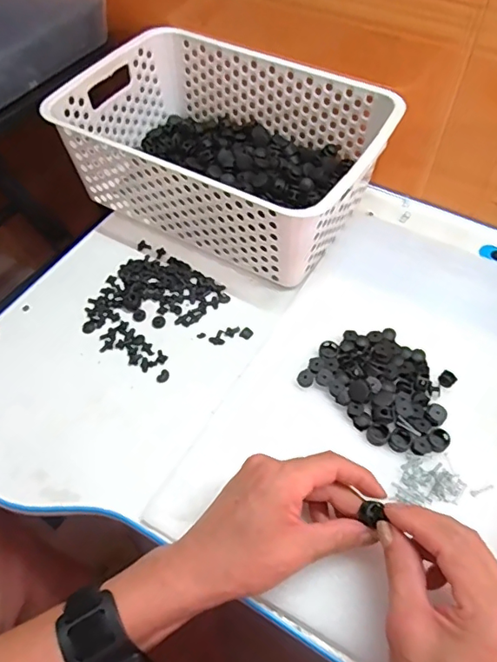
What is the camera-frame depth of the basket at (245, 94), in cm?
54.1
